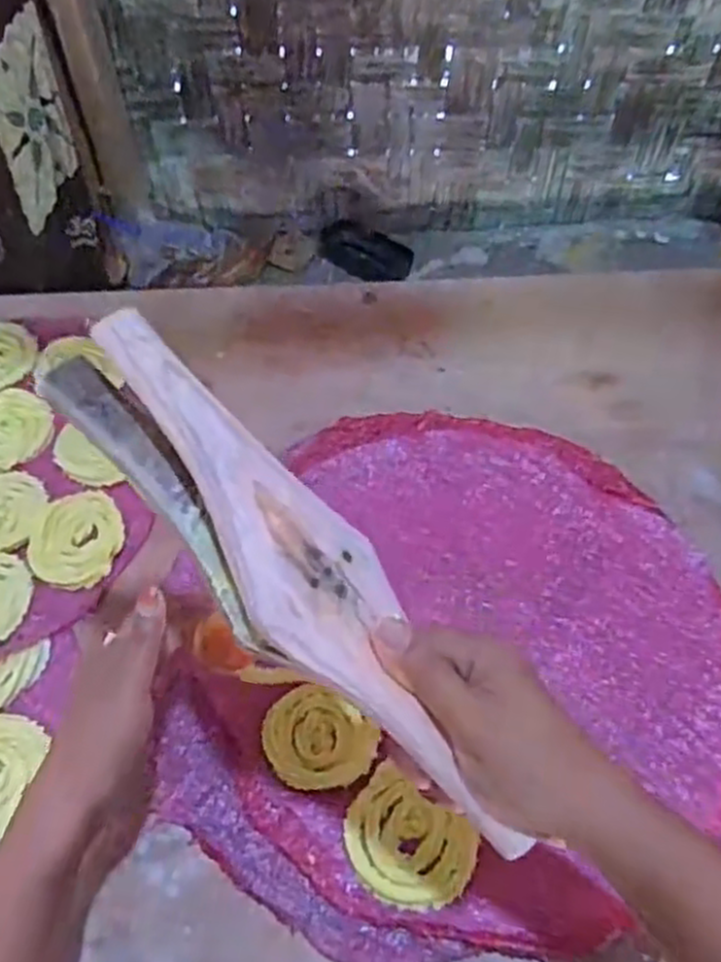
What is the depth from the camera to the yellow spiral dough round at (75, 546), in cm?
58.0
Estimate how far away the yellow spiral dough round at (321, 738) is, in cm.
48.3
